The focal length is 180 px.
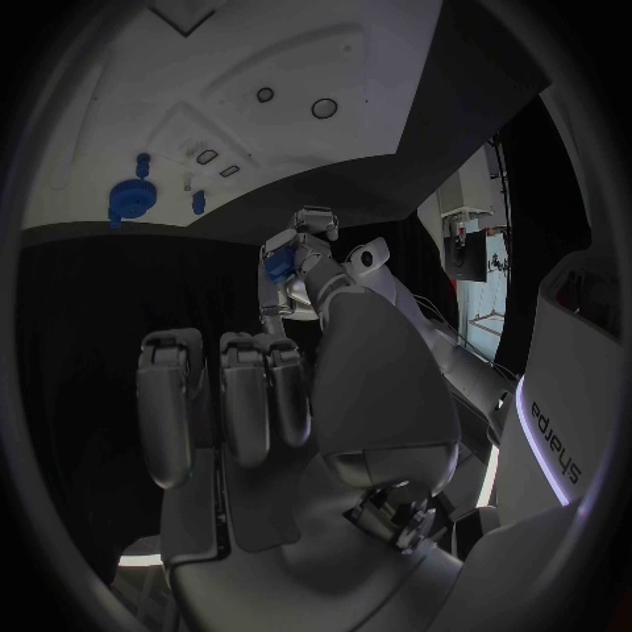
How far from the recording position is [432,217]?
143.5cm

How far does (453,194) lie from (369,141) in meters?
1.734

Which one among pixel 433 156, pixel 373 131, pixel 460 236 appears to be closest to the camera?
pixel 373 131

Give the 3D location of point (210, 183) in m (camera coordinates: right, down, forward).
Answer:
(-0.139, -0.144, 0.193)

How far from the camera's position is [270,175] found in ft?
0.739

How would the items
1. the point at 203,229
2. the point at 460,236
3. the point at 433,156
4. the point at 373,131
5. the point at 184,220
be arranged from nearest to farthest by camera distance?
the point at 373,131 < the point at 433,156 < the point at 184,220 < the point at 203,229 < the point at 460,236

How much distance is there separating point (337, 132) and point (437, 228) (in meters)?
1.898

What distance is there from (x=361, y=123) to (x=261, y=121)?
0.099m

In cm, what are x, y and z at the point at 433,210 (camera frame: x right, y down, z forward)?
(124.2, -85.4, 143.4)

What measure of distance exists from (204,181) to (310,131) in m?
0.146

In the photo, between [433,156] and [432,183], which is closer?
[433,156]

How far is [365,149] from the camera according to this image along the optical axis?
186mm

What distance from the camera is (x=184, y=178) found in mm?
160

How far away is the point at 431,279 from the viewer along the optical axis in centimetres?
134.3

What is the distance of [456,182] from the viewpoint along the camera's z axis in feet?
3.595

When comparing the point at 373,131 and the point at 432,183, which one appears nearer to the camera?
the point at 373,131

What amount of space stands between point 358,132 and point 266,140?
99 mm

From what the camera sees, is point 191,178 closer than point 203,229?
Yes

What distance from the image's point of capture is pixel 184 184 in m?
0.161

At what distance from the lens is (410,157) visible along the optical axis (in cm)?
20.0

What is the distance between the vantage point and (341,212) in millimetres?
479

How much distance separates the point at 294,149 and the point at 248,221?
0.912 ft

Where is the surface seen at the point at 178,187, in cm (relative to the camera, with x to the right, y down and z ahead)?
(-17.7, -13.5, 17.1)
